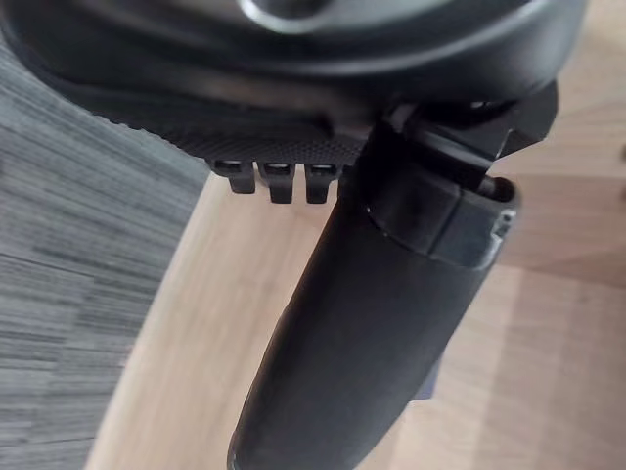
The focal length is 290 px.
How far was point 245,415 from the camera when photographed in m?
0.070

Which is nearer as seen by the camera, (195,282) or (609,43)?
(609,43)

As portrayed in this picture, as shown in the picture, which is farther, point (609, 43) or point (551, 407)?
point (551, 407)

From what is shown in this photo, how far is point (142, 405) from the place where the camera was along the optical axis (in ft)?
2.025

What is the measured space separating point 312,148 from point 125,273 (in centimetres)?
65.8

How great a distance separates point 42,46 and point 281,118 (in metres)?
0.034

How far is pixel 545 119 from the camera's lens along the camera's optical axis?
0.188 ft

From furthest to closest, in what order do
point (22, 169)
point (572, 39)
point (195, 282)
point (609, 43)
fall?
point (195, 282) → point (22, 169) → point (609, 43) → point (572, 39)

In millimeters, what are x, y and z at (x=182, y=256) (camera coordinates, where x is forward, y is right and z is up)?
(634, -309, -11)

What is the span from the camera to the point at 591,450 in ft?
1.446

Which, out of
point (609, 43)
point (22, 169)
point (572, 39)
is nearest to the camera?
point (572, 39)

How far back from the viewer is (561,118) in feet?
0.740

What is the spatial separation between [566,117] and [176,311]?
69.3 centimetres

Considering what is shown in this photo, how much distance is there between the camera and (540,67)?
4.4 centimetres

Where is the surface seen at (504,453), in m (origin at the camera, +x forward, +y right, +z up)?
(0.497, 0.303, -0.344)

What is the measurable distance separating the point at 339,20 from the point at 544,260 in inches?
22.50

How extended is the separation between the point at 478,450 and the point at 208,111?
0.667 meters

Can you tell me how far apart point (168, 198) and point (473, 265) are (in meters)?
0.691

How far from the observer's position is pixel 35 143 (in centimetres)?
46.4

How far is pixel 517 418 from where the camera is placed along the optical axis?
1.650ft

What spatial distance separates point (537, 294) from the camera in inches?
21.36

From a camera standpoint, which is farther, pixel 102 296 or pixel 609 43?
pixel 102 296

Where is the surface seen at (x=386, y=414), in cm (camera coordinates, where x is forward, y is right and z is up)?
(6.3, 1.3, -3.5)
